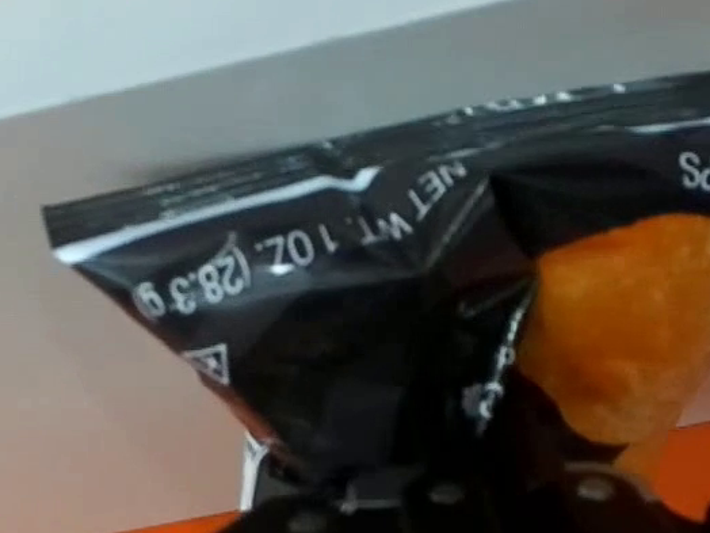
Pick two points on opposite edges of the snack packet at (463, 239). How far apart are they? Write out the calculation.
Actual span ~ 4.6 cm
Edge pixels: (447, 113), (488, 420)
Span in pixels = sqrt((488 - 447)**2 + (420 - 113)**2) = 310 px
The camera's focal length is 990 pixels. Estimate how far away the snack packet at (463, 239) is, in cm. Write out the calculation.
Depth = focal length * actual span / span in pixels = 990 * 4.6 / 310 = 14.7 cm
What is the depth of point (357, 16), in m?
0.132
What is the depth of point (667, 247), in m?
0.143
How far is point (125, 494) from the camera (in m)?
0.283
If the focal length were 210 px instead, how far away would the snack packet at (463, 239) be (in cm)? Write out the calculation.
Depth = focal length * actual span / span in pixels = 210 * 4.6 / 310 = 3.1 cm
